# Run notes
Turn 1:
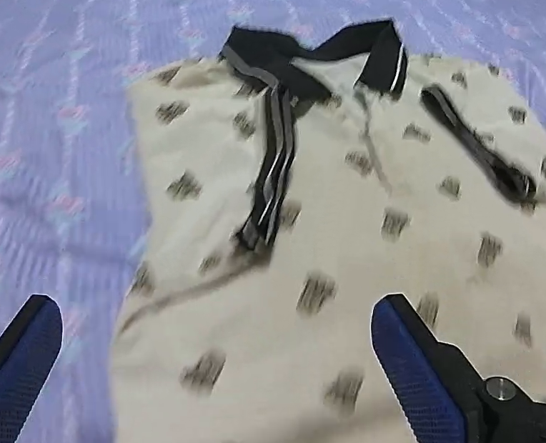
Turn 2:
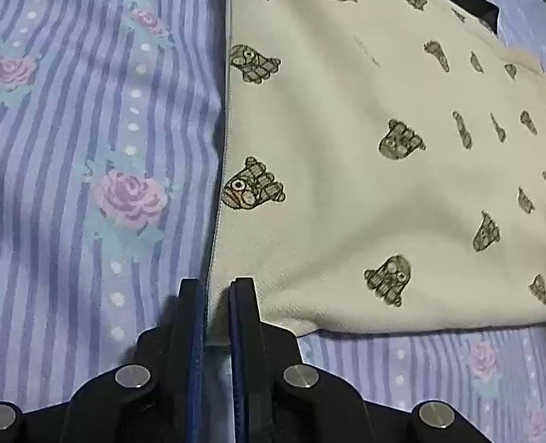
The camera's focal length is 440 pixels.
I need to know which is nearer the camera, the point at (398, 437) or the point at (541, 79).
point at (398, 437)
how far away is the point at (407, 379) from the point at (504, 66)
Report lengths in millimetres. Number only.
271
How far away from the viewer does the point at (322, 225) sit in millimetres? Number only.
137
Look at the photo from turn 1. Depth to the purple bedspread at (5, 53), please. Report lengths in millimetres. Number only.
331
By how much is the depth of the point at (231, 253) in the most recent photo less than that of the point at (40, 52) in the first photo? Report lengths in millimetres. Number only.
209
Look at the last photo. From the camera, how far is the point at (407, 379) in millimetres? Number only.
150
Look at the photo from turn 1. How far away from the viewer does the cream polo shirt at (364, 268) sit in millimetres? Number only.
235
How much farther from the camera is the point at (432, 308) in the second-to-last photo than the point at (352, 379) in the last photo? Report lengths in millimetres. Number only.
87
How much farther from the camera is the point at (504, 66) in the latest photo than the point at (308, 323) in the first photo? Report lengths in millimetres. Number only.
90
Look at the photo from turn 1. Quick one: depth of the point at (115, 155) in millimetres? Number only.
274
